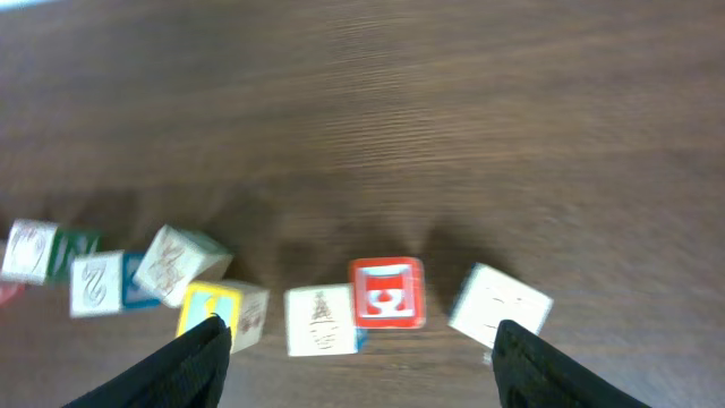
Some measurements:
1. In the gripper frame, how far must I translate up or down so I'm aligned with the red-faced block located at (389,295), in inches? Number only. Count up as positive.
-1.3
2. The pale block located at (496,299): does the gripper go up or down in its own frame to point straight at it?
down
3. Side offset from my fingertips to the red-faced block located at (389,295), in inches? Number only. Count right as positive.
0.5
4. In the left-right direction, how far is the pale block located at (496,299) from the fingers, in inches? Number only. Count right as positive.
2.3
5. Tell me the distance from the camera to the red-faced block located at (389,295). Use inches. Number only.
6.3
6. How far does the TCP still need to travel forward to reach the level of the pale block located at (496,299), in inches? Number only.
2.0
